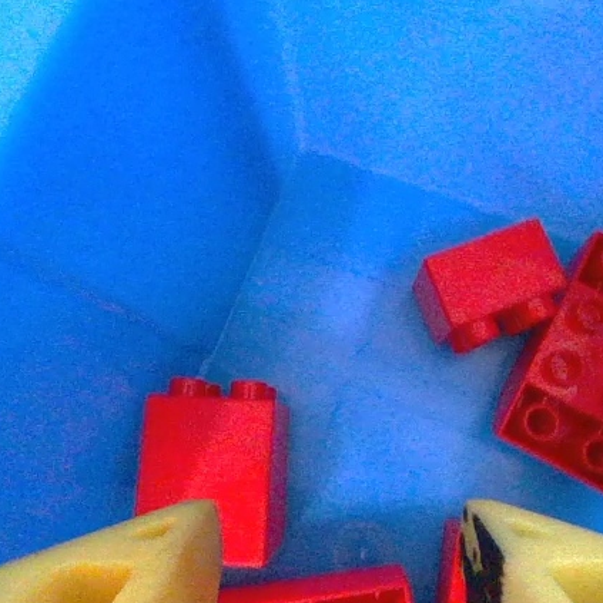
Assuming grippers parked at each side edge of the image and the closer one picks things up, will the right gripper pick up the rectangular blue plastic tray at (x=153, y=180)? no
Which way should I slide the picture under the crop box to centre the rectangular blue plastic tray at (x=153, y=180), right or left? right
